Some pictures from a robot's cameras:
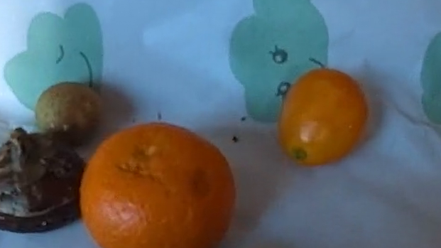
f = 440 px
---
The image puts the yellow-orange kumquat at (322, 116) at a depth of one hundred forty-six millimetres.
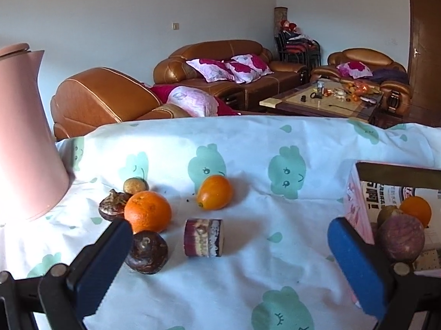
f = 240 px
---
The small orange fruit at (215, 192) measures forty millimetres across.
